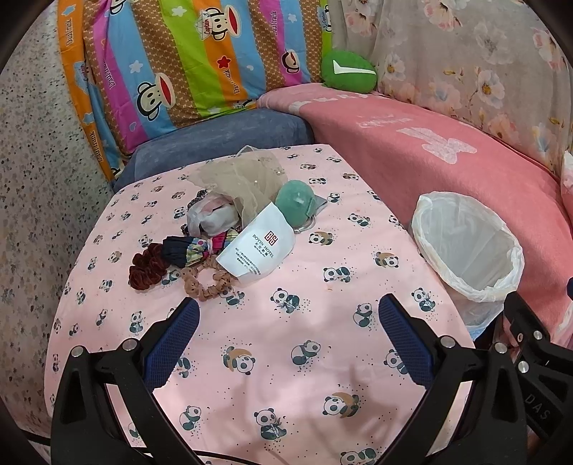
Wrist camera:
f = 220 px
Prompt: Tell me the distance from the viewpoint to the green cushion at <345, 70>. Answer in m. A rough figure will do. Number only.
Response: 1.03

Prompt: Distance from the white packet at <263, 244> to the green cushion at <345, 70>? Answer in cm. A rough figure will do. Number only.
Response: 130

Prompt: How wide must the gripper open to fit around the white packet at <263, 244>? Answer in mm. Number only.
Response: 65

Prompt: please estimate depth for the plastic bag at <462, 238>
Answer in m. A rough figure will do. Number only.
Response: 0.39

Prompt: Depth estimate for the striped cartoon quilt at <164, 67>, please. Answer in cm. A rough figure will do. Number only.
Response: 65

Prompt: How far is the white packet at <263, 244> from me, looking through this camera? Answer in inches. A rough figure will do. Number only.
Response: 11

